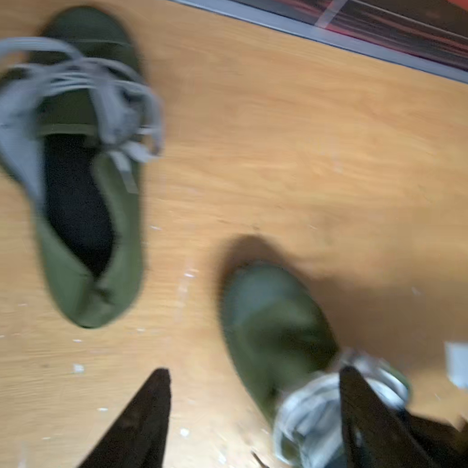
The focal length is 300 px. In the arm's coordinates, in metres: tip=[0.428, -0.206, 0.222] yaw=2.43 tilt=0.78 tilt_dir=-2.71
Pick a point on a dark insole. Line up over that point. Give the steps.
Dark insole: pixel (76, 211)
Going straight down, the gripper lands at: (162, 315)
Gap right in the image ≈ -0.072 m
Gap up in the image ≈ 0.075 m
Image right, in the arm's axes = (cos(yaw), sin(yaw)) = (cos(2.43), sin(2.43)) = (-0.757, 0.653)
Image up, in the arm's axes = (-sin(yaw), cos(yaw)) = (-0.653, -0.757)
Move = gap right * image right + gap up * image up = -0.072 * (-0.757, 0.653) + 0.075 * (-0.653, -0.757) = (0.006, -0.104) m
Goal = tip + move = (0.428, -0.206) + (0.006, -0.104) = (0.434, -0.310) m
Distance to move = sqrt(0.006^2 + (-0.104)^2) = 0.104 m
Lined up before moving (within 0.02 m)? 0.104 >= 0.02, so no
